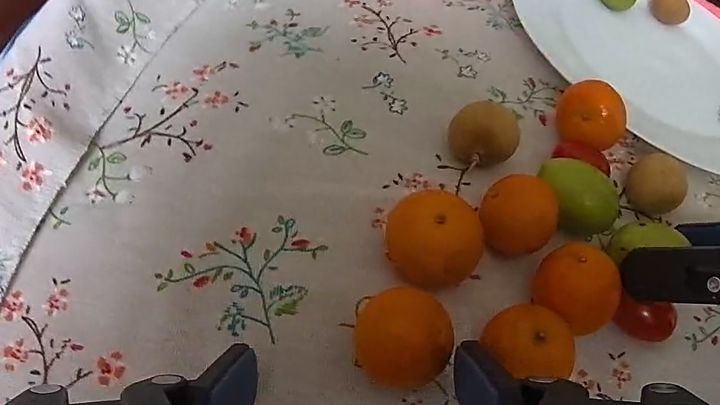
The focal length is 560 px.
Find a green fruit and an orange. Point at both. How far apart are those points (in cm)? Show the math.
Green fruit: pixel (588, 199), depth ≈ 19.9 cm
Orange: pixel (431, 232), depth ≈ 17.7 cm
Difference across the image ≈ 6.5 cm
Depth difference = 19.9 - 17.7 = 2.2 cm
Distance = sqrt(difference across the image^2 + depth difference^2) = sqrt(6.5^2 + 2.2^2) = 6.9 cm
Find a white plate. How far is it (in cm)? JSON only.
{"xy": [695, 88], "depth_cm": 29.1}
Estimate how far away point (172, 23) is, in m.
0.258
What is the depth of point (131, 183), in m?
0.200
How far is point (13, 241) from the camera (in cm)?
17.2
